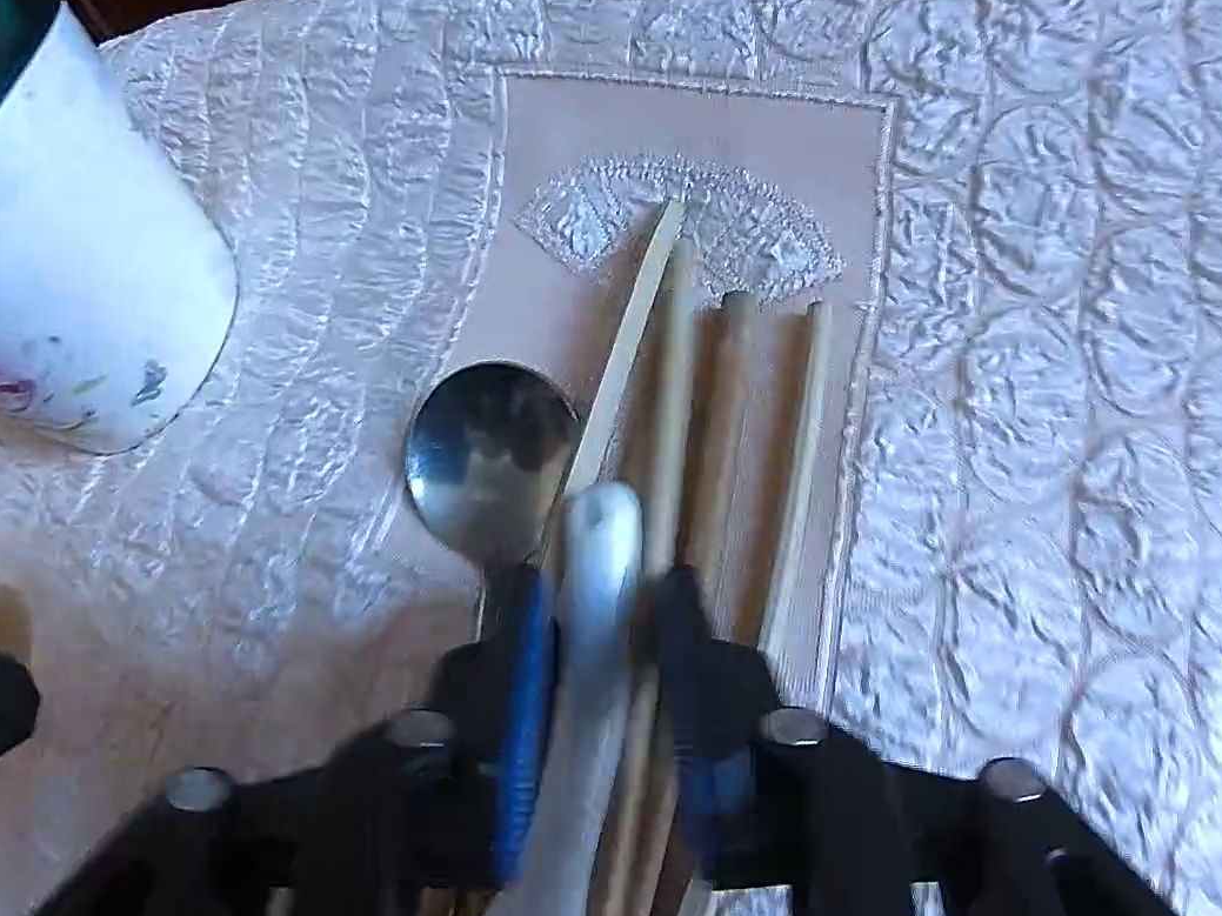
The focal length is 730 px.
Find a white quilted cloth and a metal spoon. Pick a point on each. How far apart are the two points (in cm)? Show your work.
White quilted cloth: pixel (1183, 472), depth ≈ 11.4 cm
Metal spoon: pixel (492, 440), depth ≈ 14.7 cm
Offset across the image ≈ 14.5 cm
Depth offset = 14.7 - 11.4 = 3.3 cm
Total distance = √(offset across the image² + depth offset²) = √(14.5² + 3.3²) = 14.9 cm
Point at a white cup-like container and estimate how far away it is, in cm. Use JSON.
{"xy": [60, 286], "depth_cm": 14.7}
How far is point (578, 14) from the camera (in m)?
0.170
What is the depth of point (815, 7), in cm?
14.7
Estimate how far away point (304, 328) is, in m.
0.197
